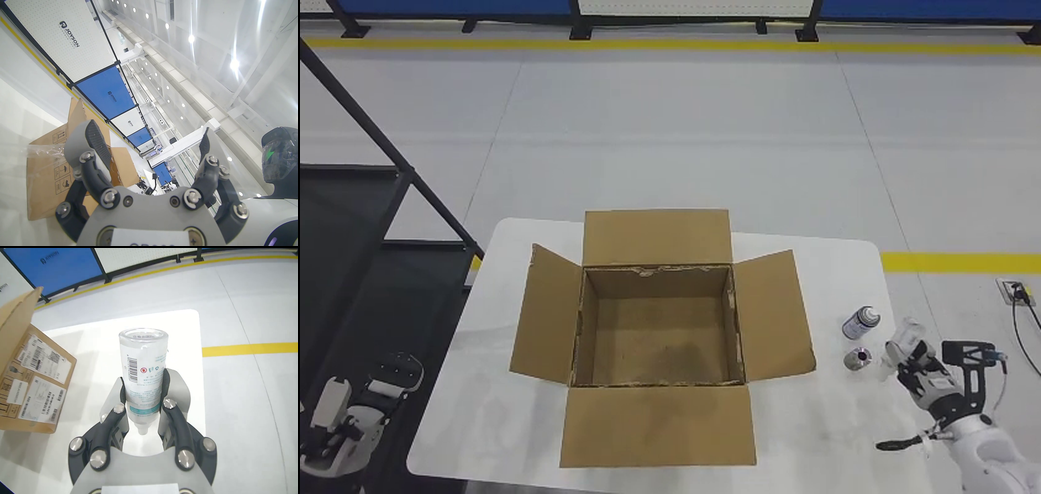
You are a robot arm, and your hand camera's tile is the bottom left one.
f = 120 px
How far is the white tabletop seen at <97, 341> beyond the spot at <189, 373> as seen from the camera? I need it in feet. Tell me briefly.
About 0.4 feet.
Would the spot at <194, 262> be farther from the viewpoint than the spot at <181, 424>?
Yes
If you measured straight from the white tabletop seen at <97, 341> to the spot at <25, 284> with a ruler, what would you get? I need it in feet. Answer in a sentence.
I get 10.2 feet.
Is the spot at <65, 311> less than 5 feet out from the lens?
No
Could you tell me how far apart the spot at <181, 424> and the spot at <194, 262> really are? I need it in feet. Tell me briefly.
~8.1 feet
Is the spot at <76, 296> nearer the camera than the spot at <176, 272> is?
No
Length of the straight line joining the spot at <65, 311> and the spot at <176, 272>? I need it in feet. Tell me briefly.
Somewhere around 6.0 feet.
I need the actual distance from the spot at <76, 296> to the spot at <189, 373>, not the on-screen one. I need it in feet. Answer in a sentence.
They're about 8.6 feet apart.
